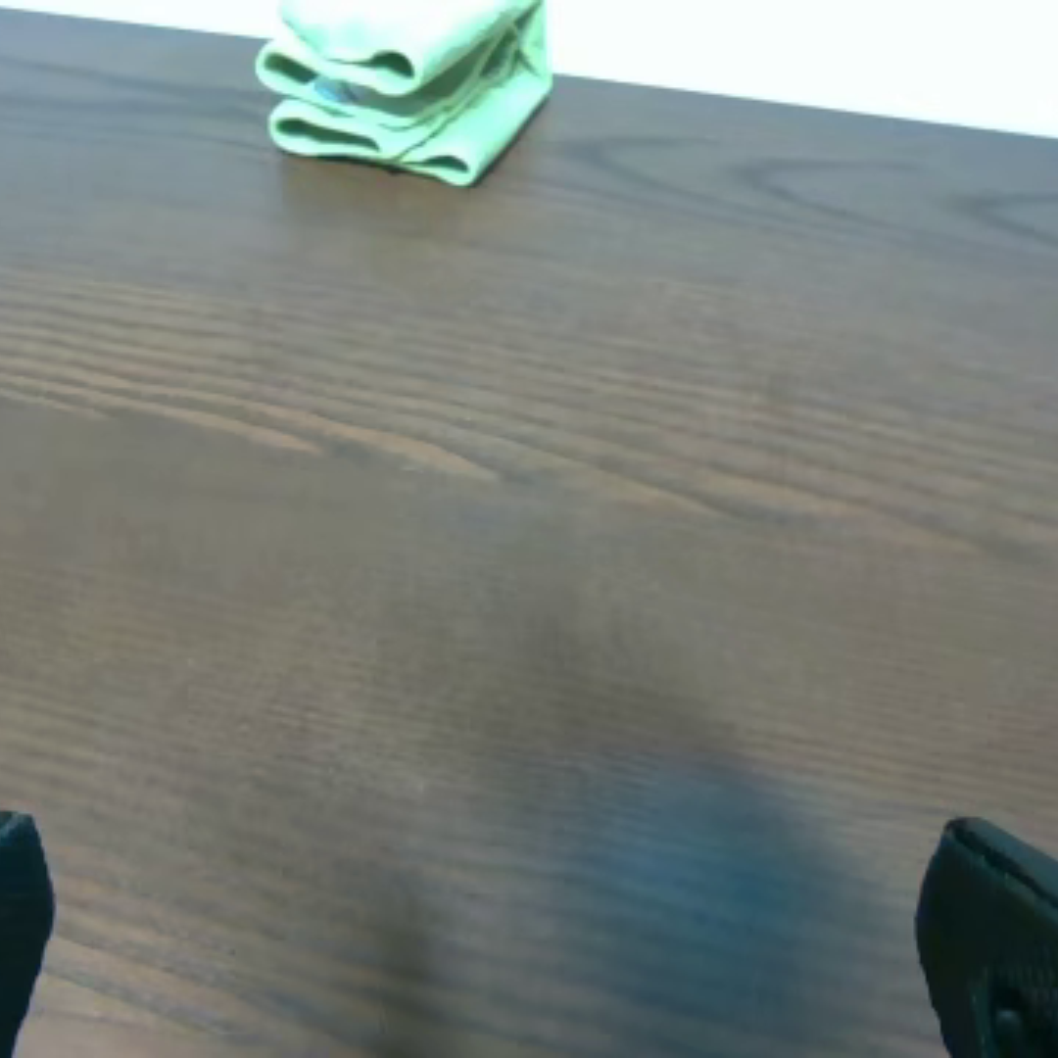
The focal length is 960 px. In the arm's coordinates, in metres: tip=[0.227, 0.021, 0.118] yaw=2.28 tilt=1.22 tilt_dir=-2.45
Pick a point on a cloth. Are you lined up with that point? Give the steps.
Cloth: at (415, 98)
Where the gripper would land if it went straight down: below the picture
Error right in the picture ≈ -0.026 m
Error up in the picture ≈ 0.416 m
Picture right, in the arm's axes = (cos(yaw), sin(yaw)) = (cos(2.28), sin(2.28)) = (-0.651, 0.759)
Picture up, in the arm's axes = (-sin(yaw), cos(yaw)) = (-0.759, -0.651)
Move = error right × picture right + error up × picture up = -0.026 × (-0.651, 0.759) + 0.416 × (-0.759, -0.651) = (-0.299, -0.291) m
Target = tip + move = (0.227, 0.021) + (-0.299, -0.291) = (-0.072, -0.270) m
Distance to move = √((-0.299)² + (-0.291)²) = 0.417 m
Lined up (within 0.02 m)? 0.417 ≥ 0.02, so no
